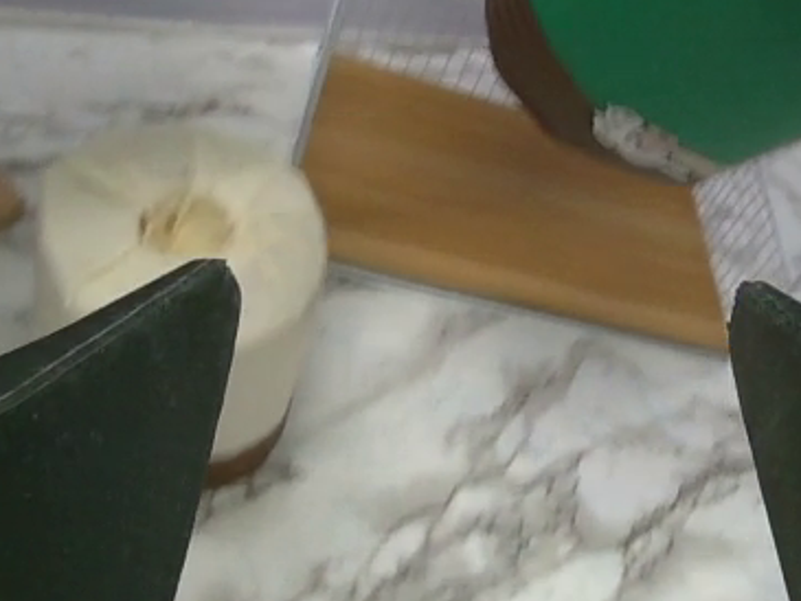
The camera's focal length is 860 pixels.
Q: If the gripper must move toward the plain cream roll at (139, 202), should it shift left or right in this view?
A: left
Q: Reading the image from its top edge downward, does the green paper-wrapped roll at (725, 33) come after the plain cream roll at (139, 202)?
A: no
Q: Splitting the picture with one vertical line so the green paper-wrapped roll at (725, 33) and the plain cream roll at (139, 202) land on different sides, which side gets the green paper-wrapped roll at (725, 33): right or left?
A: right
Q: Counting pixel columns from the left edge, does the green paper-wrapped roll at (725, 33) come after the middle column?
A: yes
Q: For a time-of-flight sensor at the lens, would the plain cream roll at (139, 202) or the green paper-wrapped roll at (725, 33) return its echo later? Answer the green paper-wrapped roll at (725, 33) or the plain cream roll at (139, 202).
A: the plain cream roll
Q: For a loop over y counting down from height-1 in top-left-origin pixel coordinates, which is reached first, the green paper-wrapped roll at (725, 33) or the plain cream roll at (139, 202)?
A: the plain cream roll
